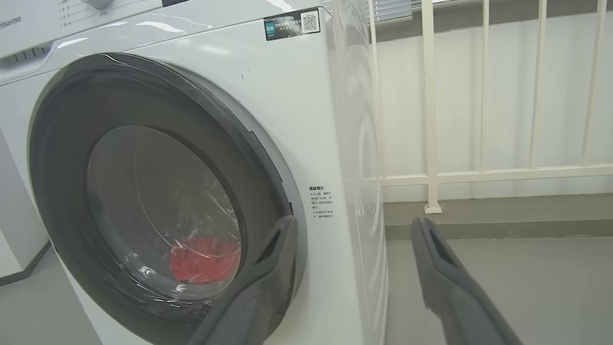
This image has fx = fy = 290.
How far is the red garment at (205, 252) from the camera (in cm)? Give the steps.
True span ≈ 9.2 cm
Endpoints: (205, 236), (205, 283)
Span in pixels = 283 - 236 = 47 px
Distance = focal length × true span / span in pixels = 290 × 9.2 / 47 = 56.8 cm
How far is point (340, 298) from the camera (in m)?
0.438
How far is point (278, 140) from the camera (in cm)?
37.3
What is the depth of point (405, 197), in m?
1.406
